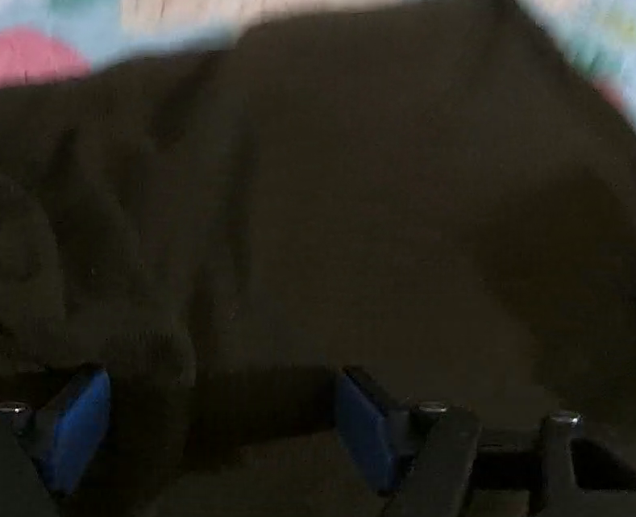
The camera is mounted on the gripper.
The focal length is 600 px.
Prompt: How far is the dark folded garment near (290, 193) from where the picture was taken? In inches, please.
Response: 7.6

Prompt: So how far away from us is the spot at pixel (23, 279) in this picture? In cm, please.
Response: 14.6

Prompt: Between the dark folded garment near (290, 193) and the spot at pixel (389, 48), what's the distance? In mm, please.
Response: 96

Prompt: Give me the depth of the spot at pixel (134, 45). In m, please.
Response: 0.233

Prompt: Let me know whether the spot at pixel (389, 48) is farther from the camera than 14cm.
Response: Yes

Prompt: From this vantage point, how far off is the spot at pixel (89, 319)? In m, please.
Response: 0.148

